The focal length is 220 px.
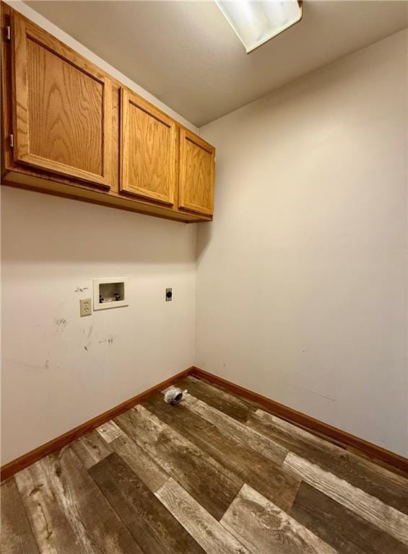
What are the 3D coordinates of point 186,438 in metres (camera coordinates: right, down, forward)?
(-0.12, 1.12, 1.52)

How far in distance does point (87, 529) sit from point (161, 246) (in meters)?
1.76

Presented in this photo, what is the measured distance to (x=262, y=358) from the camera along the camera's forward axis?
1.92 meters

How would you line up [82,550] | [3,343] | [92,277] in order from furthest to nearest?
[92,277] > [3,343] > [82,550]

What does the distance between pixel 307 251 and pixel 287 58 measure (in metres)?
1.30

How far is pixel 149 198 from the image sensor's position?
1506 mm

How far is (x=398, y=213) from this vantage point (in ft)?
4.34

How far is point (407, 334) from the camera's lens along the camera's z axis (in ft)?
4.33

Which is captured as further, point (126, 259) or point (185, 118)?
point (185, 118)

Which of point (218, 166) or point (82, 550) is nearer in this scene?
point (82, 550)

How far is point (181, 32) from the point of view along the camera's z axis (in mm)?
1312

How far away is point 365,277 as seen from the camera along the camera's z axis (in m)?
1.44

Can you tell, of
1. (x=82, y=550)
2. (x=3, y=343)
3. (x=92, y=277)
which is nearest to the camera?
(x=82, y=550)

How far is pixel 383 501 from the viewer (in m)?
1.15

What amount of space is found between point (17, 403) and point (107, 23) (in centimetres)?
224

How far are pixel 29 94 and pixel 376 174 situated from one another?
1.93 meters

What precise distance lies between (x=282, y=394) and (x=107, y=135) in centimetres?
223

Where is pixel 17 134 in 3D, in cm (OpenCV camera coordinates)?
(-82, -63, 97)

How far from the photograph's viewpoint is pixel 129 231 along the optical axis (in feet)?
5.75

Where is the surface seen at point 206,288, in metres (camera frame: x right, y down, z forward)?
(0.03, 0.12, 2.29)

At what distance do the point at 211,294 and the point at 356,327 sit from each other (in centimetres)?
123

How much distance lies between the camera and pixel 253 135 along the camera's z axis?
1.89m

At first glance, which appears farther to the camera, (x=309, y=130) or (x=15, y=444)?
(x=309, y=130)
